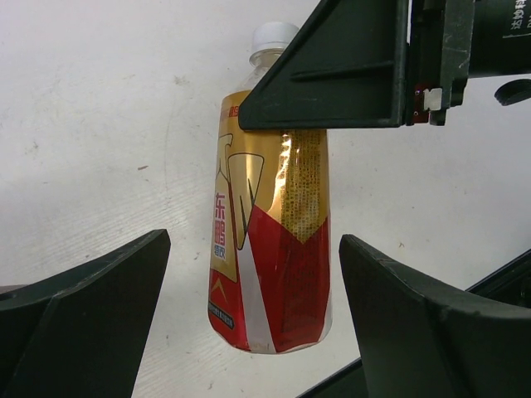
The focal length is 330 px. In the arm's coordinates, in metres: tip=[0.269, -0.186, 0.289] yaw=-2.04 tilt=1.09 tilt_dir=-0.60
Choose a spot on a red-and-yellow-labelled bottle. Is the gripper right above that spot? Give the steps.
Red-and-yellow-labelled bottle: at (270, 240)
Spot straight below the gripper: (247, 242)
Gap right in the image ≈ 0.010 m
Gap up in the image ≈ 0.000 m
Image right, in the arm's axes = (cos(yaw), sin(yaw)) = (cos(-2.04), sin(-2.04)) = (-0.452, -0.892)
Image up, in the arm's axes = (-sin(yaw), cos(yaw)) = (0.892, -0.452)
Move = gap right × image right + gap up × image up = 0.010 × (-0.452, -0.892) + 0.000 × (0.892, -0.452) = (-0.005, -0.009) m
New position = tip + move = (0.269, -0.186) + (-0.005, -0.009) = (0.264, -0.195) m
Distance to move = √((-0.005)² + (-0.009)²) = 0.010 m
Lined up (within 0.02 m)? 0.010 < 0.02, so yes
